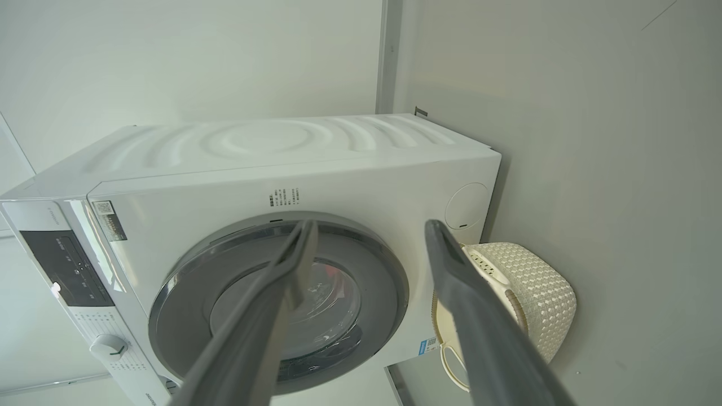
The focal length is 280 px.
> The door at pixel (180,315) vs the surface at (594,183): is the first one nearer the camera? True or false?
false
